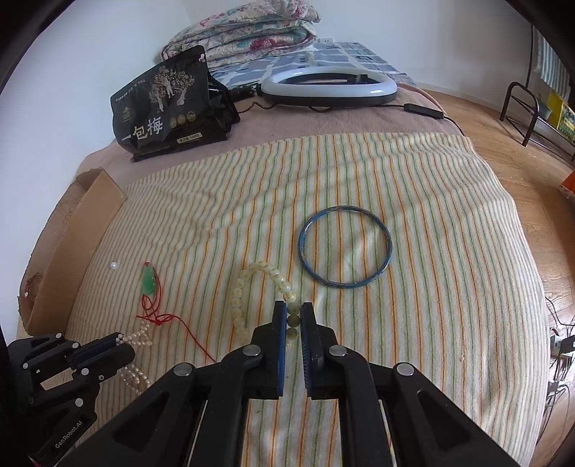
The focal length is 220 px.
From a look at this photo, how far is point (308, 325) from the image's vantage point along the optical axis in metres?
0.099

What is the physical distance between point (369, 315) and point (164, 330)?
15.7 cm

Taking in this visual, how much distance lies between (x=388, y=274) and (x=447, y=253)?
0.184 feet

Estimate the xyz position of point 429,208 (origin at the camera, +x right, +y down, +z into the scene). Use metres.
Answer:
(0.121, -0.036, 0.161)

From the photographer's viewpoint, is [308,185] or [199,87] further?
[199,87]

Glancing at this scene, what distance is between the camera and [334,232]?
0.167 meters

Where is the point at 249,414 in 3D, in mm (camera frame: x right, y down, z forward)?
(-26, 107, 114)

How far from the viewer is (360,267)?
0.151 metres

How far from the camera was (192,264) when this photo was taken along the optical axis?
176 millimetres

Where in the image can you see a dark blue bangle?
(345,246)

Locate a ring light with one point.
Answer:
[329,86]

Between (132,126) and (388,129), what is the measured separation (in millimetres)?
407

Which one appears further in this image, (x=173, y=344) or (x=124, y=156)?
(x=124, y=156)

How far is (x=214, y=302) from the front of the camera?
15.6cm

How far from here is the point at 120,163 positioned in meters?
0.351

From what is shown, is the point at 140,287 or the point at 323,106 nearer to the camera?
the point at 140,287

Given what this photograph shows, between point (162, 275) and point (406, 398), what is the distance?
0.649 ft

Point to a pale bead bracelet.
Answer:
(239, 298)

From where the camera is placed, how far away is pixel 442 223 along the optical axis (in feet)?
0.502

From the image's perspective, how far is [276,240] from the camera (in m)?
0.174
